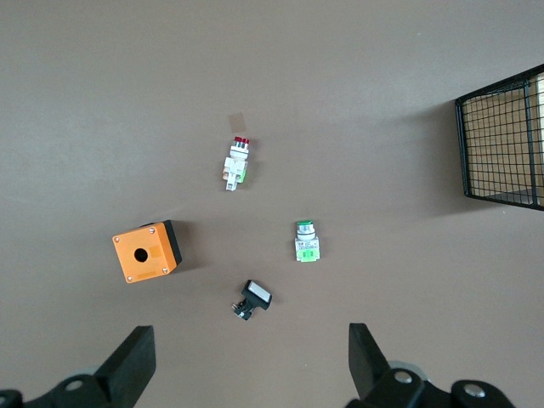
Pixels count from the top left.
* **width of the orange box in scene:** 0.086 meters.
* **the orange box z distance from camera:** 0.493 meters.
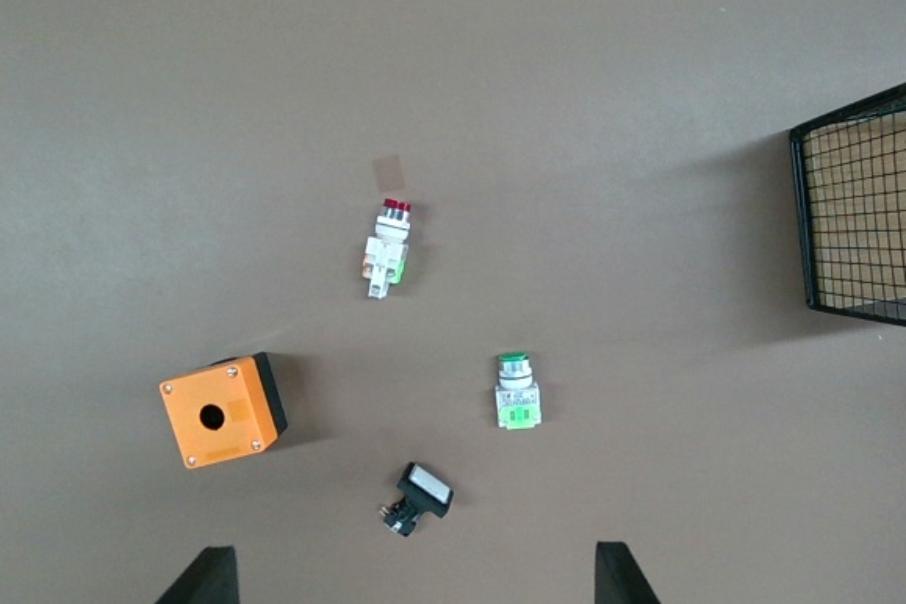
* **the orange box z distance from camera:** 0.494 meters.
